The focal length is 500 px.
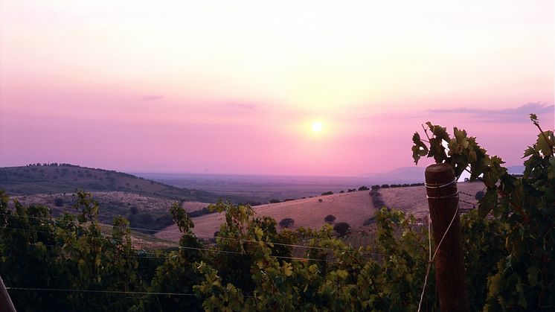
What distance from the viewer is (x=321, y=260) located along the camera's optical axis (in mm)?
8281

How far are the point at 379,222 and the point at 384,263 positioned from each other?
1.82 feet

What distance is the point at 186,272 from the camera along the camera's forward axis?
9.13m

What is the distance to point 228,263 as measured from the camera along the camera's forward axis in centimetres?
891

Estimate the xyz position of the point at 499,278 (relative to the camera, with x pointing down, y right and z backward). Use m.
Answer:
(1.06, 1.92, -4.30)

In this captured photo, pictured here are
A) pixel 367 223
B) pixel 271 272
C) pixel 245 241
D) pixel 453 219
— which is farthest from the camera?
pixel 367 223

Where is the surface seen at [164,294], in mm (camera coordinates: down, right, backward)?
(2485, -2038, -8930)

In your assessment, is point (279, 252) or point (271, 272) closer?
point (271, 272)

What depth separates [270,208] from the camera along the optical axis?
58750 millimetres

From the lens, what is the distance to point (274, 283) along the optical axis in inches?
222

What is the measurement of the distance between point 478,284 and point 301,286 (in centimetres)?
218

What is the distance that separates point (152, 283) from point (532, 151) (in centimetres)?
709

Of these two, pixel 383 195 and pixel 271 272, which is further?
pixel 383 195

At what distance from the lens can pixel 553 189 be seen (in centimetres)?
420

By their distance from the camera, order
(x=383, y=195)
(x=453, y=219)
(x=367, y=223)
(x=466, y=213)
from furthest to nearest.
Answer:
(x=383, y=195)
(x=367, y=223)
(x=466, y=213)
(x=453, y=219)

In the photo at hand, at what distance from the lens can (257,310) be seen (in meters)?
5.55

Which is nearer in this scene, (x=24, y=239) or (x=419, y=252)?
(x=419, y=252)

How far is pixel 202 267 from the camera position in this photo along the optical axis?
600cm

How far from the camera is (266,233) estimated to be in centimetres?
962

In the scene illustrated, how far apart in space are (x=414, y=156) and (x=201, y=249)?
6425 mm

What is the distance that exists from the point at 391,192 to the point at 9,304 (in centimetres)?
5635

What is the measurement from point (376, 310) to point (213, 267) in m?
3.76

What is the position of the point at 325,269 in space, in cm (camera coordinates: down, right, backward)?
(196, 83, -855)
